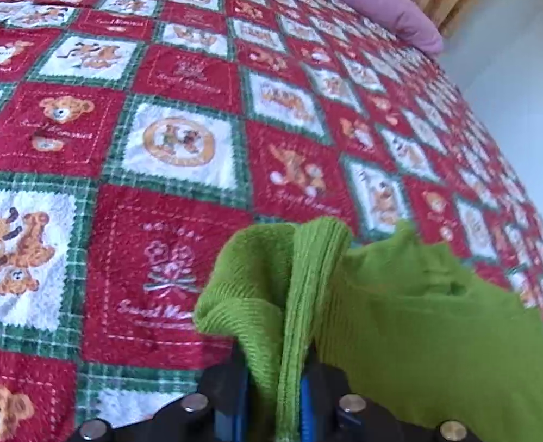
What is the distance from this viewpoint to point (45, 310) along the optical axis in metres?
0.129

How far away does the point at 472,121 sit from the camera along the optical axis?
80.9 cm

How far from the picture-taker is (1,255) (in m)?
0.129

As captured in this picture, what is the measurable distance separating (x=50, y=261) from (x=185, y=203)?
0.292 ft

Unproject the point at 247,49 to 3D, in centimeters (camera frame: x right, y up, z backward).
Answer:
(-2.8, 20.1, -35.3)

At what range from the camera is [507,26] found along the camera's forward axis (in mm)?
1288

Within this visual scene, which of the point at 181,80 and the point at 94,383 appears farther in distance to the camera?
the point at 181,80

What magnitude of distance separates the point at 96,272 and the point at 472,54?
2.137 m

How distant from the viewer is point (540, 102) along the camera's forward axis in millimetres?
1171

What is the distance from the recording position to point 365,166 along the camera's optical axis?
332mm

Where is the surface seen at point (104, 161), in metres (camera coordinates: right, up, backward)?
(-0.104, 0.039, -0.189)

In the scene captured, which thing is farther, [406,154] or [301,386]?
[406,154]

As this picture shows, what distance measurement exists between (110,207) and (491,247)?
0.484 meters

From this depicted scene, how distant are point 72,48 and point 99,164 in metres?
0.146

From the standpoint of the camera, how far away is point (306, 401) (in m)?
0.077

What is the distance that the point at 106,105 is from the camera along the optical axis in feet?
0.701

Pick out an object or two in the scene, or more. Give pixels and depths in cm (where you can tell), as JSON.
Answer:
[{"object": "green knitted garment", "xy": [435, 351]}, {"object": "bed", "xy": [184, 144], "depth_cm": 22.9}]

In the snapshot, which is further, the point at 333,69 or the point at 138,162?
the point at 333,69
